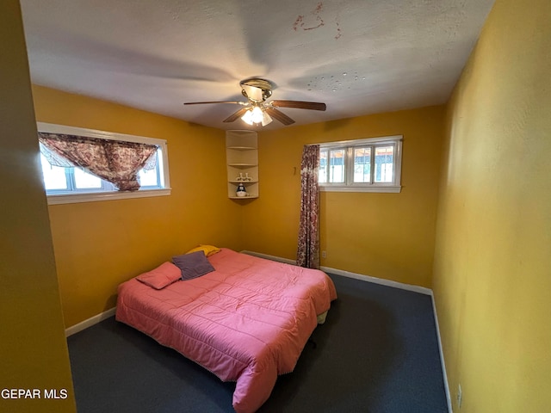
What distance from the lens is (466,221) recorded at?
1467mm

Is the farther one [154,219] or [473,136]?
[154,219]

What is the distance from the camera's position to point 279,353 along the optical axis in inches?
65.2

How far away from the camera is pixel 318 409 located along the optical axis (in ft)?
5.22

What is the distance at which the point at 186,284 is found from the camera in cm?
259

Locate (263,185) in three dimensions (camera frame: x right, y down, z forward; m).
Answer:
(-0.24, -0.40, 4.34)

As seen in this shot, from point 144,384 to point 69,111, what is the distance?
2.63m

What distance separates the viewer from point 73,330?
2393 mm

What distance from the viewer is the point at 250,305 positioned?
212cm

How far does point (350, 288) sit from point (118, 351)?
279 centimetres

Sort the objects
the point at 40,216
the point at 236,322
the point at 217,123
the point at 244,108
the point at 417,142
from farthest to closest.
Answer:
the point at 217,123 → the point at 417,142 → the point at 244,108 → the point at 236,322 → the point at 40,216

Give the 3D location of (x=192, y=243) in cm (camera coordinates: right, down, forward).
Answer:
(-132, 60, 364)

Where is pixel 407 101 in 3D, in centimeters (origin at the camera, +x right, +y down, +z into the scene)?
(155, -122, 267)

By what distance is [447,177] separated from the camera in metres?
2.29

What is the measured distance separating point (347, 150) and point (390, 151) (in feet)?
1.93

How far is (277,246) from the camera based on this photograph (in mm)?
4336

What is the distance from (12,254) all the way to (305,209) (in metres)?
3.37

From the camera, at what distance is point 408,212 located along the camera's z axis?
122 inches

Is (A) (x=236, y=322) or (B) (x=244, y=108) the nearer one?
(A) (x=236, y=322)

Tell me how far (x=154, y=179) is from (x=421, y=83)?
11.0ft

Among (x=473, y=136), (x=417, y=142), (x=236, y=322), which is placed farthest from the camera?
(x=417, y=142)

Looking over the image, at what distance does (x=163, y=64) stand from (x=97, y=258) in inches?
86.2

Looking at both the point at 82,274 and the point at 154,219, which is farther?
the point at 154,219
